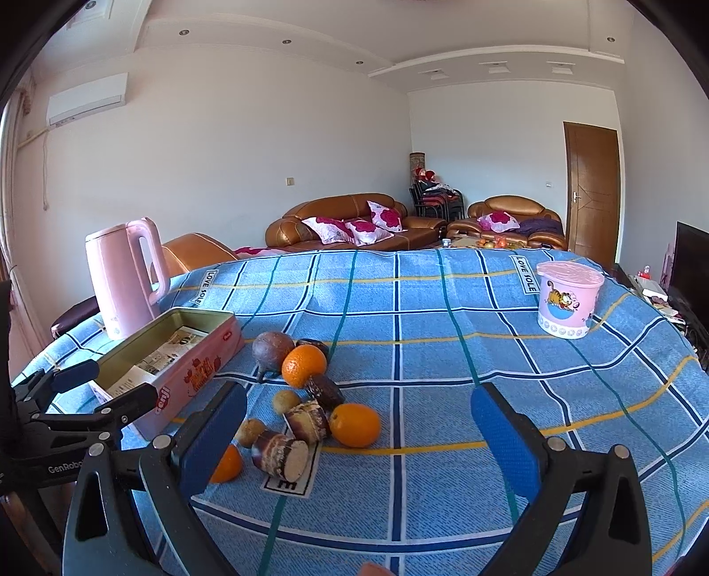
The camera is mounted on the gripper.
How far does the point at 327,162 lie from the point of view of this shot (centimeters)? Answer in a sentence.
From where the picture was taken, the point at 327,162 is about 291.3cm away.

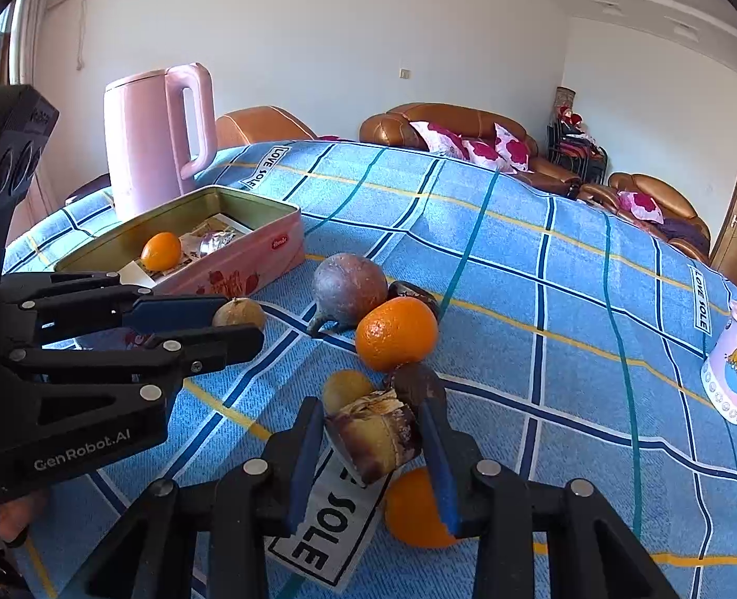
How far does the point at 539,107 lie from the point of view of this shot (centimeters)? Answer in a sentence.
From where the picture was taken, the point at 539,107 is about 299.8cm away.

